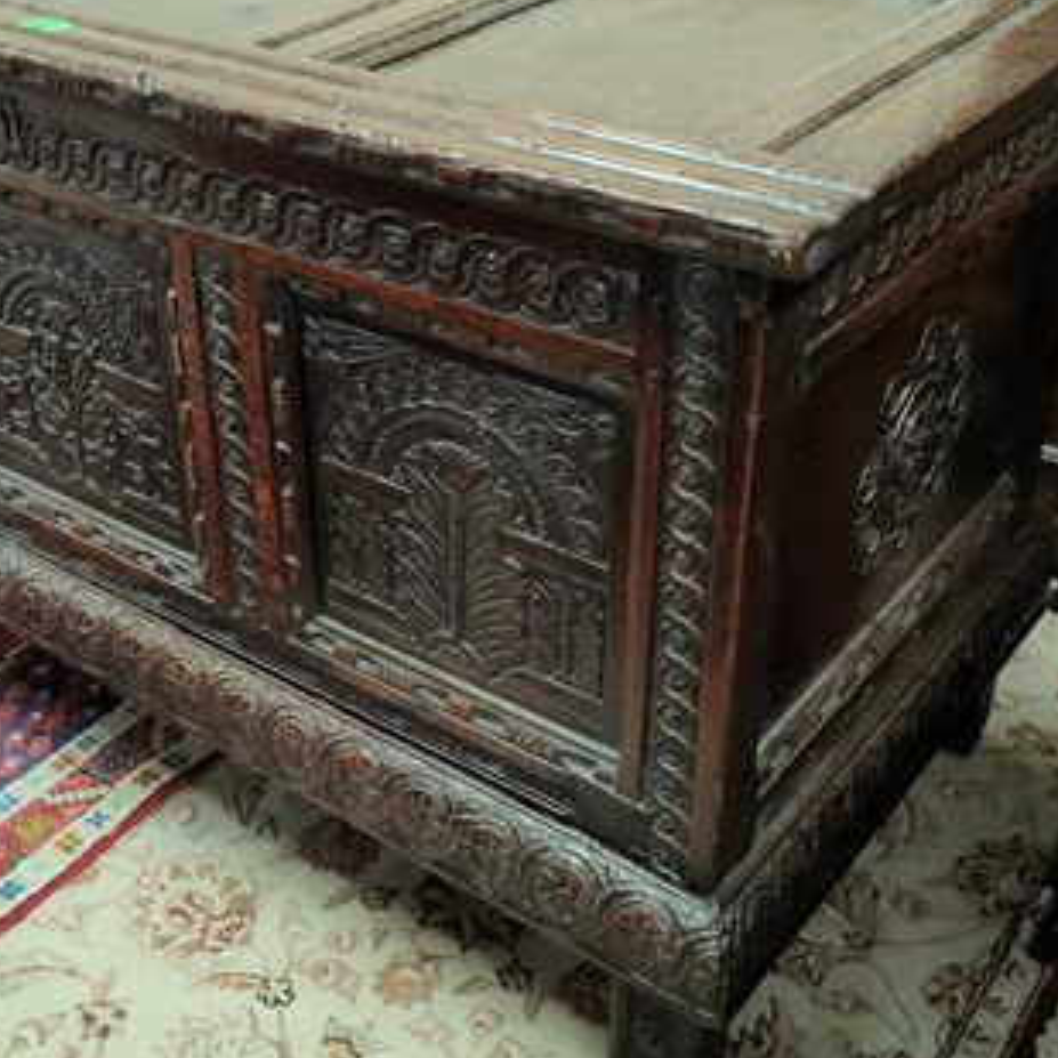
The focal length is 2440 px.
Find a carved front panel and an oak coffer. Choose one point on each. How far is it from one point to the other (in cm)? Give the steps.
Carved front panel: pixel (463, 515), depth ≈ 182.7 cm
Oak coffer: pixel (402, 344), depth ≈ 178.1 cm
Gap across the image ≈ 13.4 cm
Depth gap = 182.7 − 178.1 = 4.6 cm
Total distance = √(gap across the image² + depth gap²) = √(13.4² + 4.6²) = 14.2 cm
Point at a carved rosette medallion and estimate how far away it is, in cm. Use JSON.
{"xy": [915, 439], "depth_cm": 185.3}
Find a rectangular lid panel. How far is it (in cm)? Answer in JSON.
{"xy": [679, 46], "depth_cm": 182.7}
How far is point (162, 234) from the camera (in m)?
1.88
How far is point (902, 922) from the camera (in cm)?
211.9
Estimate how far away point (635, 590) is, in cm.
173.5
